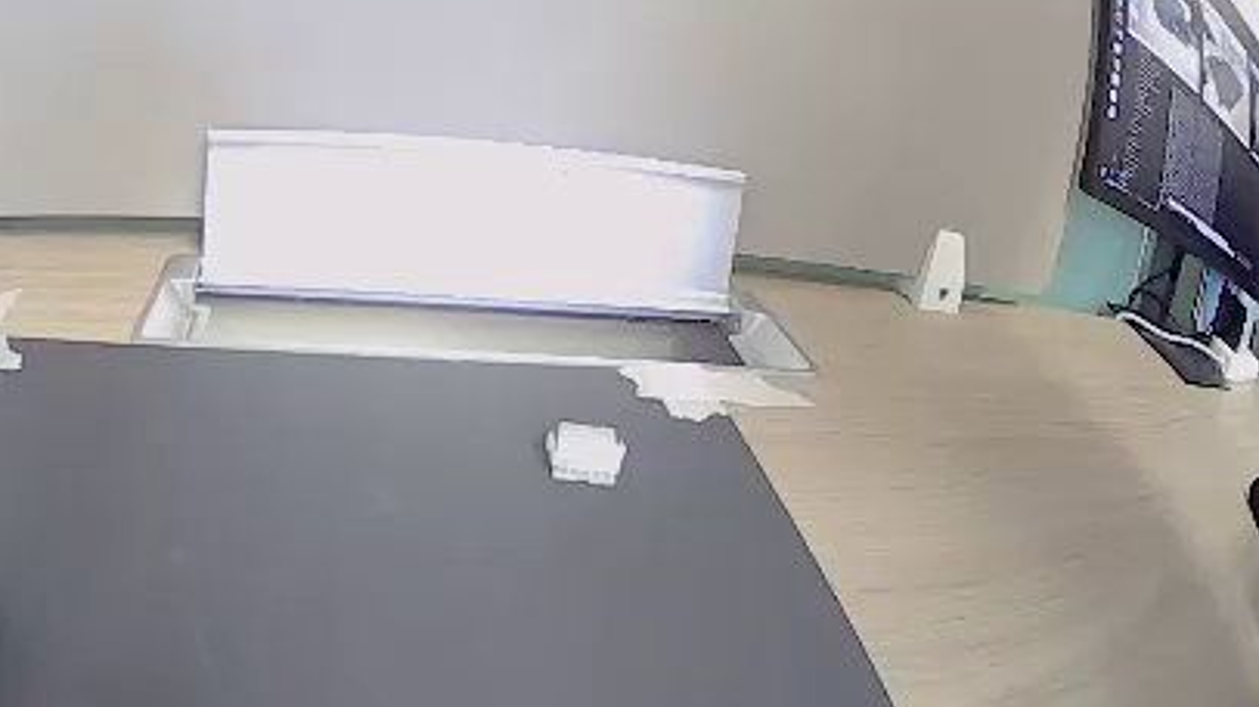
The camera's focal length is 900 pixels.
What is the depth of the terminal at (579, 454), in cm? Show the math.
Actual span ~ 3.1 cm
Edge pixels: (547, 454), (624, 454)
Span in the image = 624 - 547 = 77 px
Depth = focal length * actual span / span in the image = 900 * 3.1 / 77 = 36.2 cm
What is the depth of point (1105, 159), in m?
0.515
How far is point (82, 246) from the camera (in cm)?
48.1
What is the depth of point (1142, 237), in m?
0.655
